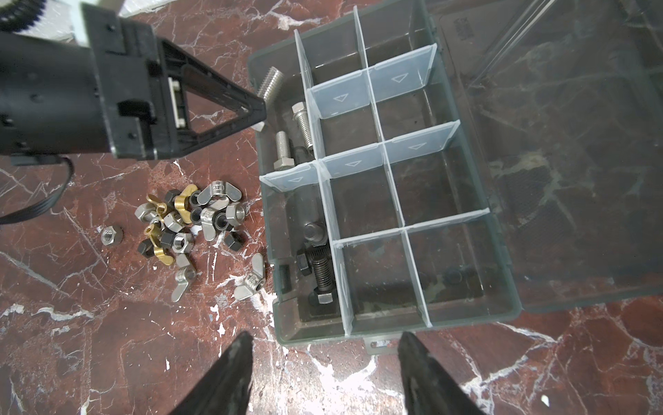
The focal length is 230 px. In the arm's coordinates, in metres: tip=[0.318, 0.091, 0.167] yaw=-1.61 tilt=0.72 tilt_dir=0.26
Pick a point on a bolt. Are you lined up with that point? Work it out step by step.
Bolt: at (300, 118)
Where the gripper would land, going straight down: (364, 294)
Offset right in the image ≈ -0.068 m
Offset up in the image ≈ 0.185 m
Image right, in the arm's axes = (cos(yaw), sin(yaw)) = (cos(-1.61), sin(-1.61)) = (-0.039, -0.999)
Image up, in the arm's axes = (-sin(yaw), cos(yaw)) = (0.999, -0.039)
Move = offset right × image right + offset up × image up = -0.068 × (-0.039, -0.999) + 0.185 × (0.999, -0.039) = (0.187, 0.061) m
Goal = tip + move = (0.318, 0.091) + (0.187, 0.061) = (0.505, 0.152) m
Distance to move = √(0.187² + 0.061²) = 0.197 m
Lined up (within 0.02 m)? 0.197 ≥ 0.02, so no
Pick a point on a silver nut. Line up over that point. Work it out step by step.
Silver nut: at (111, 234)
Where the gripper would land, going straight down: (364, 294)
Offset right in the image ≈ -0.357 m
Offset up in the image ≈ 0.065 m
Image right, in the arm's axes = (cos(yaw), sin(yaw)) = (cos(-1.61), sin(-1.61)) = (-0.039, -0.999)
Image up, in the arm's axes = (-sin(yaw), cos(yaw)) = (0.999, -0.039)
Move = offset right × image right + offset up × image up = -0.357 × (-0.039, -0.999) + 0.065 × (0.999, -0.039) = (0.079, 0.354) m
Goal = tip + move = (0.318, 0.091) + (0.079, 0.354) = (0.397, 0.445) m
Distance to move = √(0.079² + 0.354²) = 0.363 m
Lined up before moving (within 0.02 m)? 0.363 ≥ 0.02, so no
